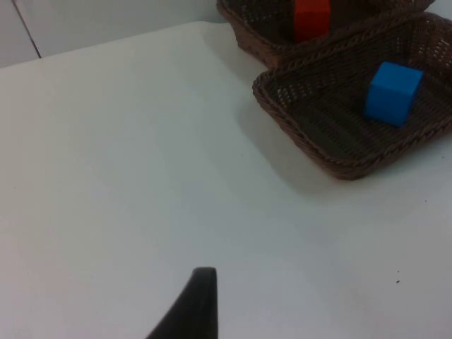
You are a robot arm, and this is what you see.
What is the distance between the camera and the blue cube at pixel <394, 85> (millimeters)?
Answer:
Estimated at 511 millimeters.
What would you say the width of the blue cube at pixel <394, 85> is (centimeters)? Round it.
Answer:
I'd say 5 centimeters.
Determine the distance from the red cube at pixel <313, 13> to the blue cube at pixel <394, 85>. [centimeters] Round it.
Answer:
Roughly 18 centimeters in a straight line.
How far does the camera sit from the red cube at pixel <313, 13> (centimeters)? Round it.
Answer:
I'd estimate 62 centimeters.
